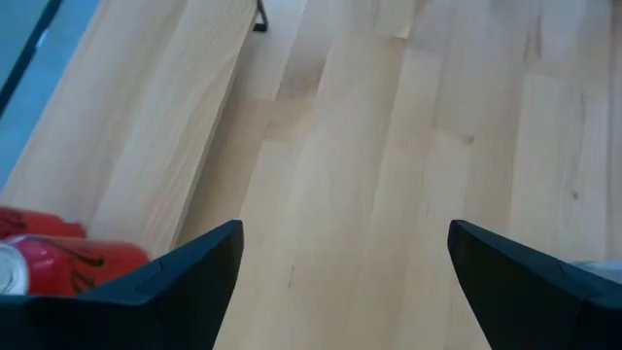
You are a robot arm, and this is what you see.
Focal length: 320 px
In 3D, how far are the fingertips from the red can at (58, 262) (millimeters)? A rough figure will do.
191
